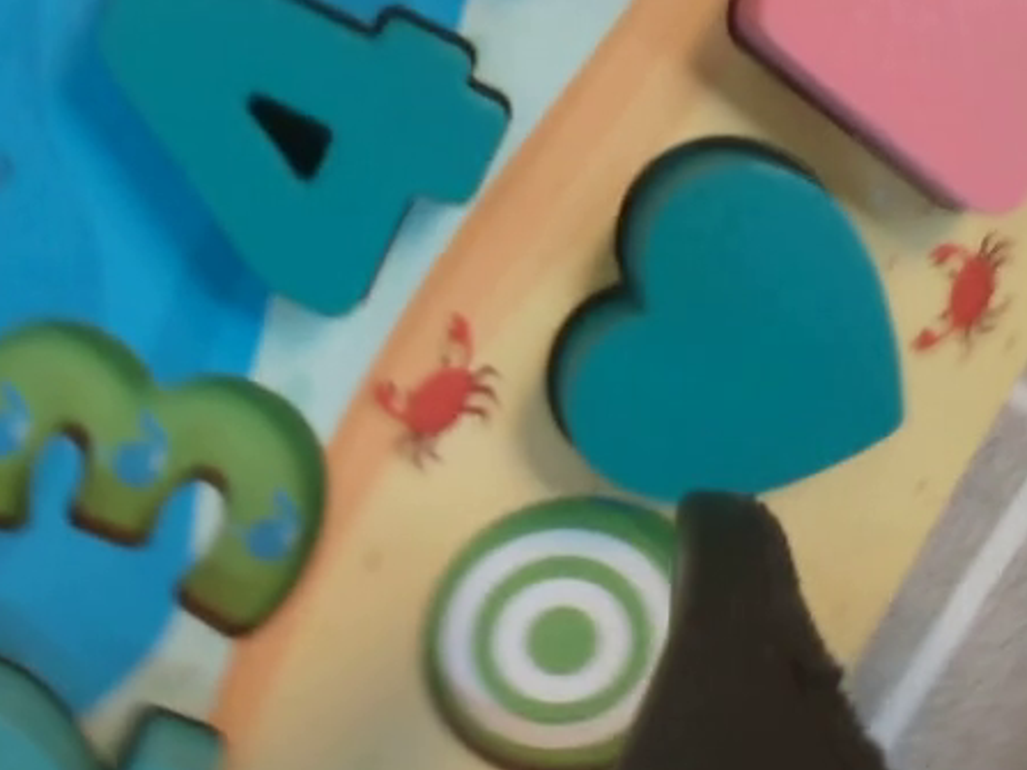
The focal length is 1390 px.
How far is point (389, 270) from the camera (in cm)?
13.9
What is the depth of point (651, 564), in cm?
15.4
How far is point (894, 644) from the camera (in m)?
0.16
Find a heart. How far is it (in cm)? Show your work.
Position in the image: (734, 368)
Opposite edges: (552, 361), (878, 280)
Size in the image = √((878 − 552)² + (361 − 280)²) = 336 px
Physical size ≈ 3.3 cm
Depth = focal length × physical size / size in the image = 1390 × 3.3 / 336 = 13.7 cm
